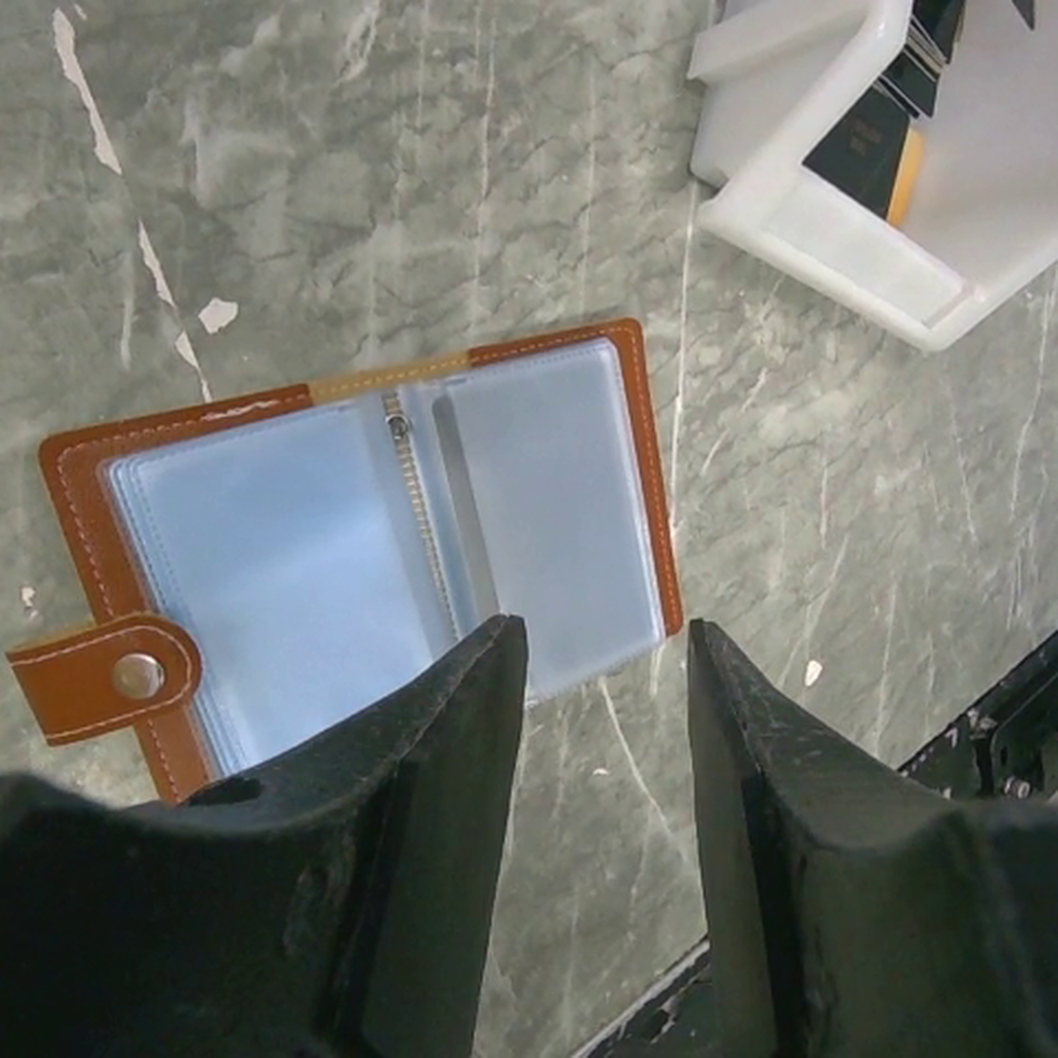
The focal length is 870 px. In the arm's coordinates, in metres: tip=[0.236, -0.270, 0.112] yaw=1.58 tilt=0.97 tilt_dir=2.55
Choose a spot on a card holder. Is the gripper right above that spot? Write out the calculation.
Card holder: at (358, 541)
Where the gripper would land: (419, 574)
Gap right in the image ≈ -0.016 m
Gap up in the image ≈ 0.010 m
Image right, in the arm's axes = (cos(yaw), sin(yaw)) = (cos(1.58), sin(1.58)) = (-0.009, 1.000)
Image up, in the arm's axes = (-sin(yaw), cos(yaw)) = (-1.000, -0.009)
Move = gap right × image right + gap up × image up = -0.016 × (-0.009, 1.000) + 0.010 × (-1.000, -0.009) = (-0.010, -0.016) m
New position = tip + move = (0.236, -0.270) + (-0.010, -0.016) = (0.226, -0.286) m
Length of the move = √((-0.010)² + (-0.016)²) = 0.019 m
Lined up (within 0.02 m)? 0.019 < 0.02, so yes
